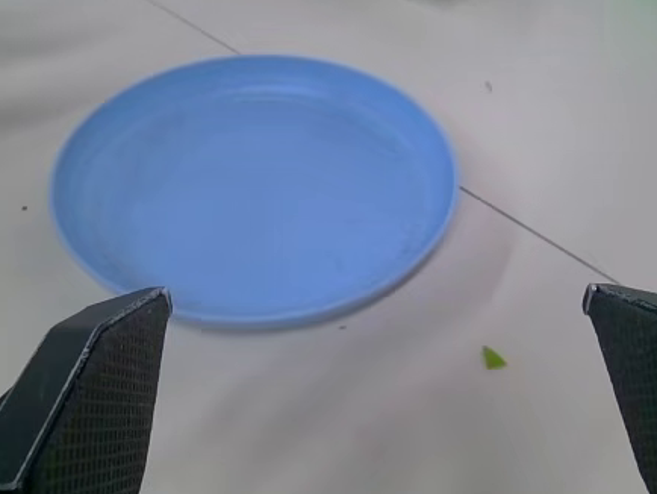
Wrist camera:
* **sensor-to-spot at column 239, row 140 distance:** 34.1 cm.
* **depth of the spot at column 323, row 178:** 32.4 cm.
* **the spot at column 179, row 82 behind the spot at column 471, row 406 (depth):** 12.0 cm.
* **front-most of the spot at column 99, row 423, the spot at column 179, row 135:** The spot at column 99, row 423.
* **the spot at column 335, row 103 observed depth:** 35.8 cm.
